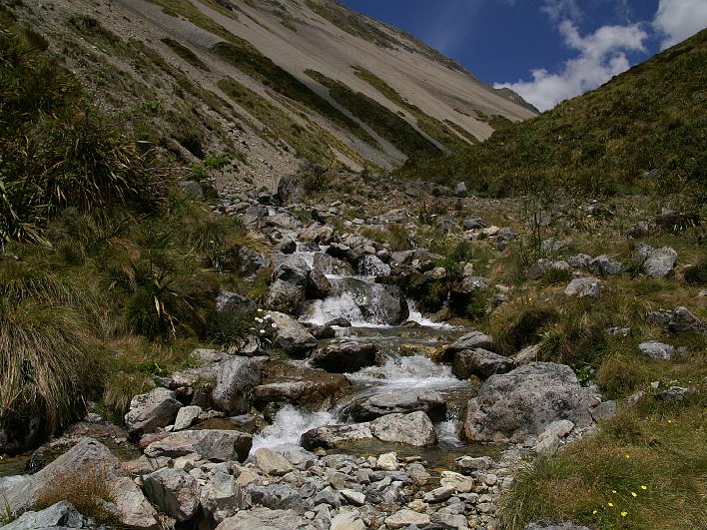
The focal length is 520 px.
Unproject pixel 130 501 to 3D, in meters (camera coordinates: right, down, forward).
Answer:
(-1.81, 1.92, 4.24)

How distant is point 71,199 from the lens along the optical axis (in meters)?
10.1

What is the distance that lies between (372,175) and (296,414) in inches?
773

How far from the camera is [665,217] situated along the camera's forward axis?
42.8 feet

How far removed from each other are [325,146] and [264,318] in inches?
1429

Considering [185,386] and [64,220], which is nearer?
[185,386]

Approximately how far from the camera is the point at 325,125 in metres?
55.9

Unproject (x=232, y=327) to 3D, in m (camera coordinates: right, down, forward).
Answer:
(-2.14, 1.11, 9.19)

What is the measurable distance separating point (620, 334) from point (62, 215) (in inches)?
387

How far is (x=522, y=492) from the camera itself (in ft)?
13.3

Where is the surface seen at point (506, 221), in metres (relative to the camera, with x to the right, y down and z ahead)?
(5.28, -1.51, 17.68)

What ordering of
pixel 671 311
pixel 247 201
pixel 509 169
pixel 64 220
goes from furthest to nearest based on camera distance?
pixel 509 169 → pixel 247 201 → pixel 64 220 → pixel 671 311

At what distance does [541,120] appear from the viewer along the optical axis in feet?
102

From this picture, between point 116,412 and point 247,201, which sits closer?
point 116,412

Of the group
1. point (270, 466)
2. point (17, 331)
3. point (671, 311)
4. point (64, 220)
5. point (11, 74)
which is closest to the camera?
point (270, 466)

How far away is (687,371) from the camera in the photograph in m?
6.37

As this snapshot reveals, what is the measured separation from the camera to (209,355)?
826 cm

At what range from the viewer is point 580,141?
997 inches

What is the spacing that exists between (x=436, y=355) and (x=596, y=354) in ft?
9.81

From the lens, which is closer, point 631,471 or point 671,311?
point 631,471

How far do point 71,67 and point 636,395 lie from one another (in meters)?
26.1

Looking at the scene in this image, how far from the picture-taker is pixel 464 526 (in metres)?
4.12

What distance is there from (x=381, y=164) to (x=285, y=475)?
4951 centimetres
